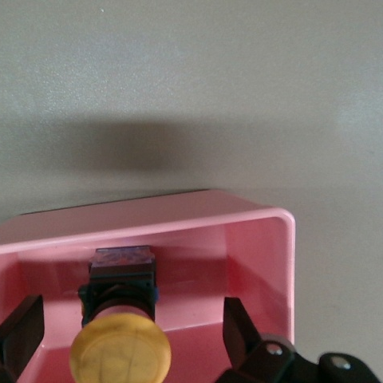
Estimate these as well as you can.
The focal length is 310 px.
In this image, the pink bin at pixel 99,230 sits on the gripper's left.
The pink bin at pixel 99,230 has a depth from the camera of 115 millimeters.
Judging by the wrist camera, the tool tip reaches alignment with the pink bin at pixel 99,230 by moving up.
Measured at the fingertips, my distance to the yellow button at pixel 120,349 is 56 millimeters.
